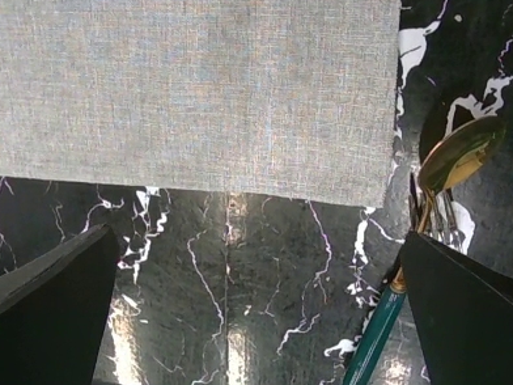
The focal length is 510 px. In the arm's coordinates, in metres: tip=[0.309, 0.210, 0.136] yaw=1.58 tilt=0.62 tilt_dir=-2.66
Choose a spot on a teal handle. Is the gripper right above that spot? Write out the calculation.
Teal handle: at (388, 309)
Where the gripper would land: (332, 139)
Error right in the picture ≈ 0.034 m
Error up in the picture ≈ -0.089 m
Picture right, in the arm's axes = (cos(yaw), sin(yaw)) = (cos(1.58), sin(1.58)) = (-0.009, 1.000)
Picture up, in the arm's axes = (-sin(yaw), cos(yaw)) = (-1.000, -0.009)
Move = error right × picture right + error up × picture up = 0.034 × (-0.009, 1.000) + (-0.089) × (-1.000, -0.009) = (0.089, 0.035) m
New position = tip + move = (0.309, 0.210) + (0.089, 0.035) = (0.398, 0.245) m
Distance to move = √(0.089² + 0.035²) = 0.096 m
Lined up (within 0.02 m)? 0.096 ≥ 0.02, so no
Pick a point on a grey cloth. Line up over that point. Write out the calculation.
Grey cloth: at (172, 21)
Where the gripper would land: (332, 139)
Error right in the picture ≈ -0.084 m
Error up in the picture ≈ 0.058 m
Picture right, in the arm's axes = (cos(yaw), sin(yaw)) = (cos(1.58), sin(1.58)) = (-0.009, 1.000)
Picture up, in the arm's axes = (-sin(yaw), cos(yaw)) = (-1.000, -0.009)
Move = error right × picture right + error up × picture up = -0.084 × (-0.009, 1.000) + 0.058 × (-1.000, -0.009) = (-0.057, -0.085) m
New position = tip + move = (0.309, 0.210) + (-0.057, -0.085) = (0.252, 0.125) m
Distance to move = √((-0.057)² + (-0.085)²) = 0.102 m
Already lined up (within 0.02 m)? 0.102 ≥ 0.02, so no
